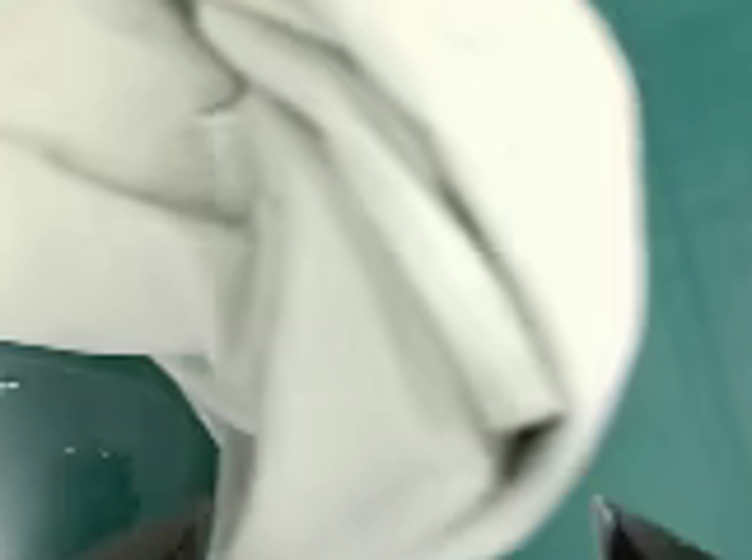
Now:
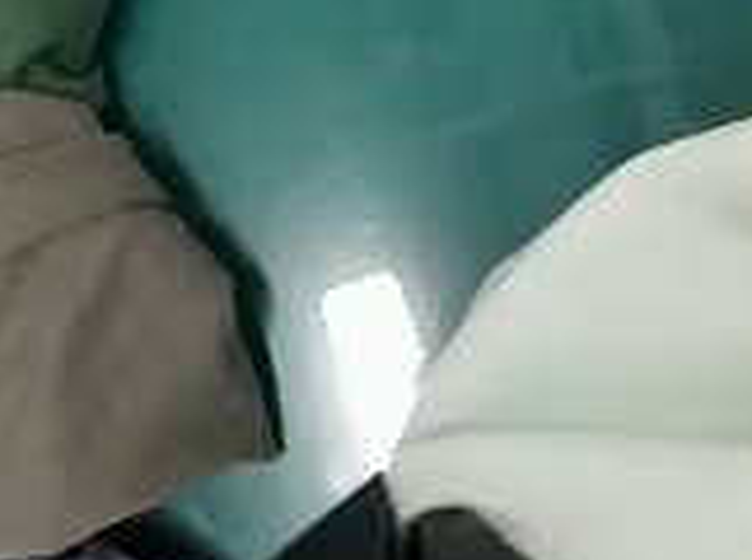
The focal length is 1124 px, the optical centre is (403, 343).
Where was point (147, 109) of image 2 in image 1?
out of view
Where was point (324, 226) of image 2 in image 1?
out of view
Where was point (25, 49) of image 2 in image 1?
out of view
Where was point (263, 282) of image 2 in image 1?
out of view
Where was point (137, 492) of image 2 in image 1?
out of view
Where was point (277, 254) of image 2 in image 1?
out of view
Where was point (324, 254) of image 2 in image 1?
out of view
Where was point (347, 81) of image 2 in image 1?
out of view
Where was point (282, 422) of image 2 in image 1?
out of view
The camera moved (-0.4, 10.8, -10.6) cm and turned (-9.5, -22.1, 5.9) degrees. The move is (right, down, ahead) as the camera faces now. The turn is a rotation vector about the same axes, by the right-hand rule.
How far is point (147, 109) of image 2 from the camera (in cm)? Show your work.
Match in image 1: out of view, so can't triangulate
Estimated depth ~ 46.2 cm
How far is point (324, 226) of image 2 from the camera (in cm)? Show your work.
Match in image 1: out of view, so can't triangulate
Estimated depth ~ 45.1 cm
